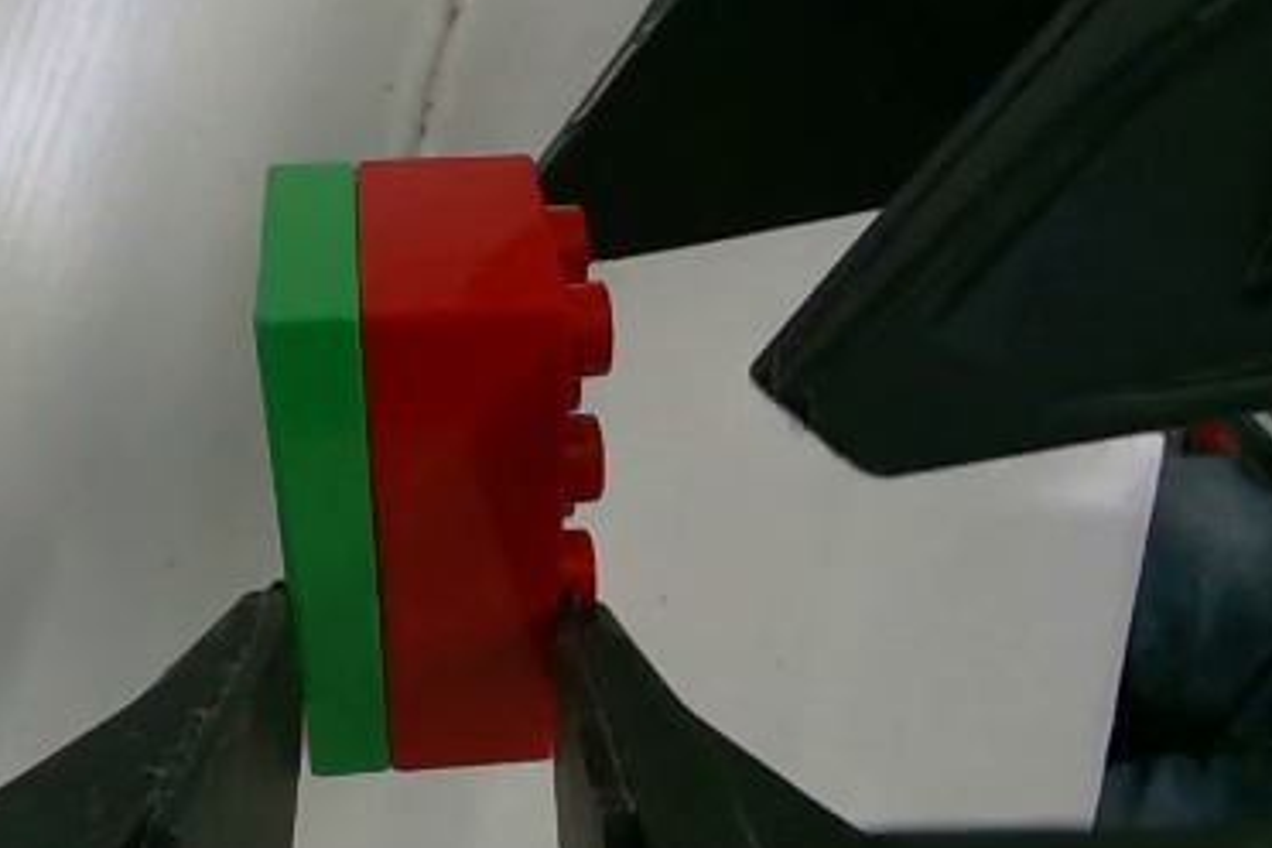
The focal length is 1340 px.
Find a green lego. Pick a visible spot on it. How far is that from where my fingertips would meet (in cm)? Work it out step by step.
Where the fingertips would meet: at (427, 626), depth ≈ 14.9 cm
Green lego: at (312, 237), depth ≈ 13.0 cm
Ahead = object depth - fingertip depth = 13.0 - 14.9 = -1.9 cm
Right of the fingertips ≈ -1.0 cm
Down from the fingertips ≈ -4.0 cm
Total distance = √(ahead² + right² + down²) = √((-1.9)² + (-1.0)² + (-4.0)²) = 4.5 cm
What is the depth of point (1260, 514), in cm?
89.8
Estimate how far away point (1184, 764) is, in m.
0.918
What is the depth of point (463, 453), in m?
0.130
